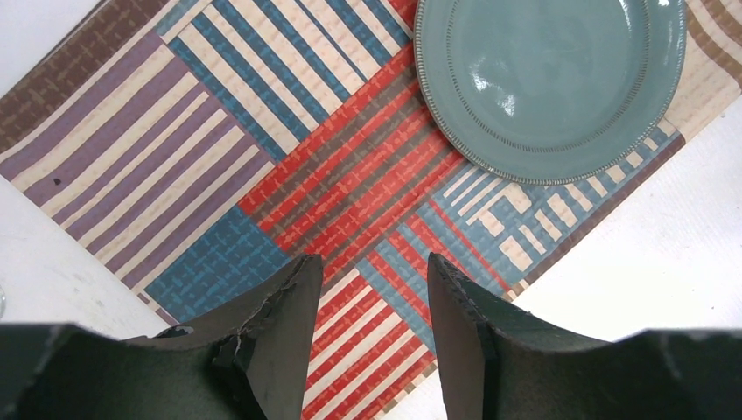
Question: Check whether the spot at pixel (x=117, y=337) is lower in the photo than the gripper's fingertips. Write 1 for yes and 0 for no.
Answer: 1

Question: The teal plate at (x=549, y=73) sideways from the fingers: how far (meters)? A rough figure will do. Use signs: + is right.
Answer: +0.14

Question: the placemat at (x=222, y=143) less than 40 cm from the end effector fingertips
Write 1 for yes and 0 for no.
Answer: 1

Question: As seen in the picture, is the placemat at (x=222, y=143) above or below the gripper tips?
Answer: above

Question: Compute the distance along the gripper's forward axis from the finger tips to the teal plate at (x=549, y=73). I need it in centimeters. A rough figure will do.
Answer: 21

